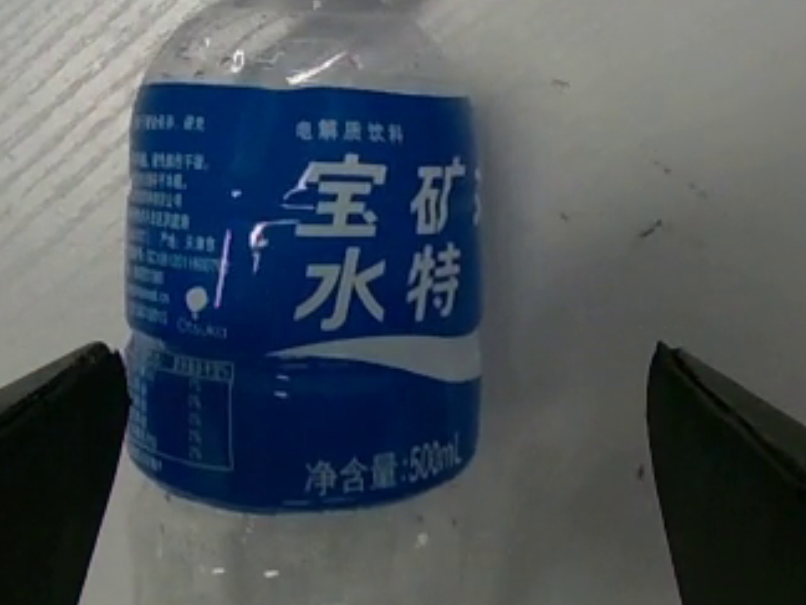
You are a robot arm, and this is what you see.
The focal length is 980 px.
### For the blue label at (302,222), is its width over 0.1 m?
no

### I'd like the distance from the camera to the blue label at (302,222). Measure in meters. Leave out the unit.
0.148

